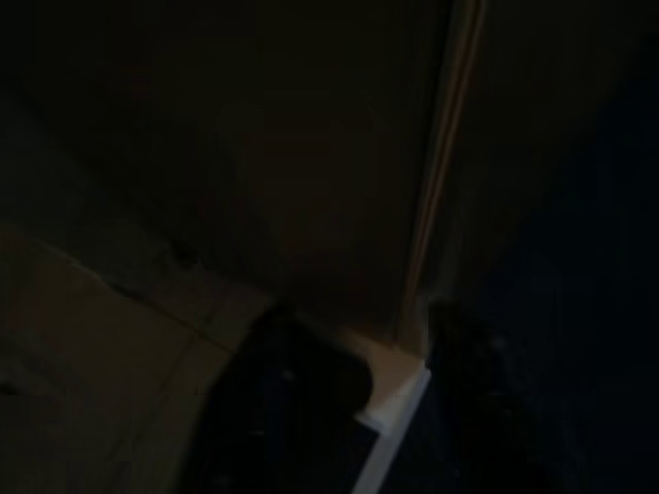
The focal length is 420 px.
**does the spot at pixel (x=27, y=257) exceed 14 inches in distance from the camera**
Yes.

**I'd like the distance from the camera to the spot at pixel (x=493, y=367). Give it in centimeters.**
Approx. 7.8 centimeters.

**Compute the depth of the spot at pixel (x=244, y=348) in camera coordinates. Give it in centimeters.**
Approx. 9.2 centimeters.

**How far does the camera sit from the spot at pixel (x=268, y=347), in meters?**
Approx. 0.090 meters.

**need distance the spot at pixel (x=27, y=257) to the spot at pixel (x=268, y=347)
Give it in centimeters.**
Approx. 81.2 centimeters.

